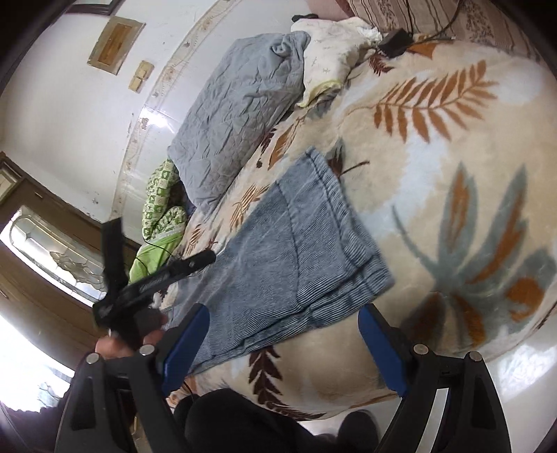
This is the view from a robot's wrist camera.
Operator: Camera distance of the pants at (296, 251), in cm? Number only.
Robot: 18.9
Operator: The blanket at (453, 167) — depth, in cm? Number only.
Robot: 10.7
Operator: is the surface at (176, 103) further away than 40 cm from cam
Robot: Yes
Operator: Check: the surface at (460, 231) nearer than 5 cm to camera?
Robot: No
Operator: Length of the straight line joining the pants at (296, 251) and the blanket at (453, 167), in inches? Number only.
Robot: 5.8
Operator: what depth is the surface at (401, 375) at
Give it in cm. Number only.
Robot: 5.9
